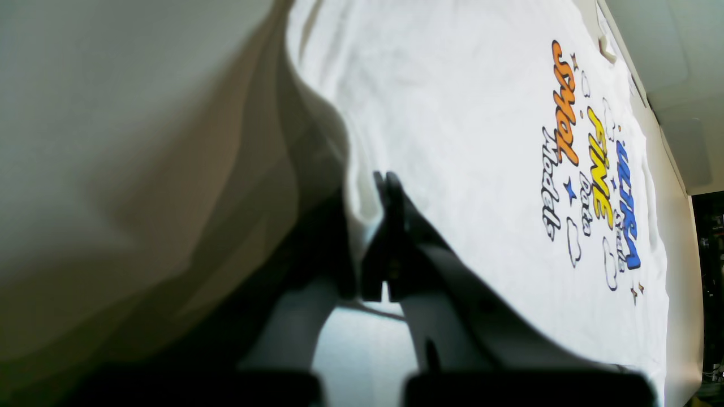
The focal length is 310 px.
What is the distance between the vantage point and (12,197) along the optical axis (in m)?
0.069

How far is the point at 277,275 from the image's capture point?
71 millimetres

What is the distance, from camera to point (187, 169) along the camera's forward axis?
9.5 cm

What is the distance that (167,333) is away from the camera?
88mm

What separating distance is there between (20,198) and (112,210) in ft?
0.058

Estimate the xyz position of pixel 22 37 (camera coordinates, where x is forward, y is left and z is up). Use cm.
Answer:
(7.3, 8.5, 4.2)

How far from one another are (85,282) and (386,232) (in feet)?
0.269

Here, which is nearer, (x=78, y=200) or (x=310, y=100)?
(x=78, y=200)

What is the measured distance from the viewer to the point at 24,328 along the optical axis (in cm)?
7.1

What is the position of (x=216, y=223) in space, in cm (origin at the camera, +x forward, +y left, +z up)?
(9.9, 4.9, -0.5)

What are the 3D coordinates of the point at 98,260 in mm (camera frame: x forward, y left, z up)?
(80, 71, -14)

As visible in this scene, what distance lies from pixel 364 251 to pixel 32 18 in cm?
10.6

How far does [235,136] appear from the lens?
0.105 metres

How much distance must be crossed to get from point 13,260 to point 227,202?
0.050 m

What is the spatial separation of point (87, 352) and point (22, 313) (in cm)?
1.7

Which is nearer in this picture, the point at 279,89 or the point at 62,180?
the point at 62,180

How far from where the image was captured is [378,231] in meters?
0.097

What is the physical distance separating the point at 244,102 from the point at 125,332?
79mm

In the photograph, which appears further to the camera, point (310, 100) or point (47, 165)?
point (310, 100)

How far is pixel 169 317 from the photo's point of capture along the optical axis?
8.8 cm

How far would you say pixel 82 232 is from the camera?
0.078m
